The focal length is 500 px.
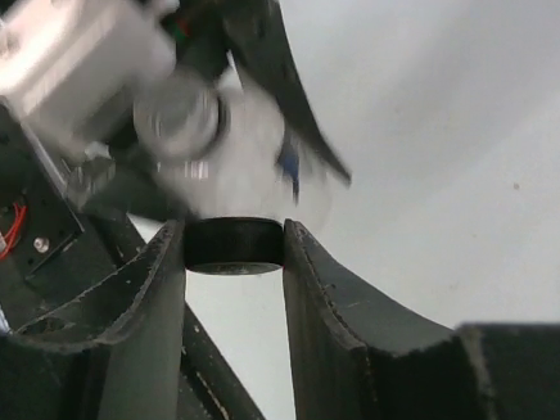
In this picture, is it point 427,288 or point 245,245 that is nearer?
point 245,245

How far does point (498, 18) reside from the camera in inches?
16.10

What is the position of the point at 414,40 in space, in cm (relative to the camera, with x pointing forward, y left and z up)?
(42.4, -11.3, 14.3)

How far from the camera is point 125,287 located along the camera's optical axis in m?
0.09

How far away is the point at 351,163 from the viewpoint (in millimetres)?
410

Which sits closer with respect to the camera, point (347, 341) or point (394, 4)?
point (347, 341)

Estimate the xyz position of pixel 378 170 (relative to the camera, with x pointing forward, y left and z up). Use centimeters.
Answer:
(40.3, -7.7, 3.2)

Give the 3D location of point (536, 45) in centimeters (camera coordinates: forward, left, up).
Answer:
(39.5, -19.8, 12.8)

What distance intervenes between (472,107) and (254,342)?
9.74 inches

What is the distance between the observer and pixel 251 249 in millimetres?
144

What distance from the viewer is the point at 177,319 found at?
0.406 feet

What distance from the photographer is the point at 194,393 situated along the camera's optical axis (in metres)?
0.40

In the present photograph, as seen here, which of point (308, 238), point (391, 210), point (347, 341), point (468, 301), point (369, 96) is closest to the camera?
point (347, 341)

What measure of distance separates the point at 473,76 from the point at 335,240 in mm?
170

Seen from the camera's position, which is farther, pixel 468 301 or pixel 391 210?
pixel 391 210

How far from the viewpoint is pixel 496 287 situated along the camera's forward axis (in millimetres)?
360

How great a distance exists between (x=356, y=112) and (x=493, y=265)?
0.516 ft

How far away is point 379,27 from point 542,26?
4.93 inches

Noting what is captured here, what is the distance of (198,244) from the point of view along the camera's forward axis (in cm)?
14.4

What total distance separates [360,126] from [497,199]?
0.385 ft

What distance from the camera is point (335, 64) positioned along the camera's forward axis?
1.437 feet

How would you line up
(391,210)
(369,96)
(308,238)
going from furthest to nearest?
(369,96)
(391,210)
(308,238)

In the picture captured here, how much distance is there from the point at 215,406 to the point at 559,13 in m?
0.41
